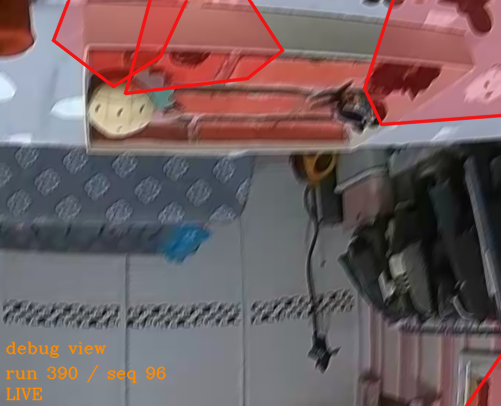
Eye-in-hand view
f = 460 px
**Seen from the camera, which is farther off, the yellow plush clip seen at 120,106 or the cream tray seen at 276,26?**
yellow plush clip

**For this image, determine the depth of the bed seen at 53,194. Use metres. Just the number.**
1.50

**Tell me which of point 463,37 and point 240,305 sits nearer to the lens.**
point 463,37

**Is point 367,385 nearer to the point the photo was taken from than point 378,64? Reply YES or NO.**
NO

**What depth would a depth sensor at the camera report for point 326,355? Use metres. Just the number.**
3.18

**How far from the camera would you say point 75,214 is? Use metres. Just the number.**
1.51

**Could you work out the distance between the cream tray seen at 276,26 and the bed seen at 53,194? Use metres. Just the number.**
1.39

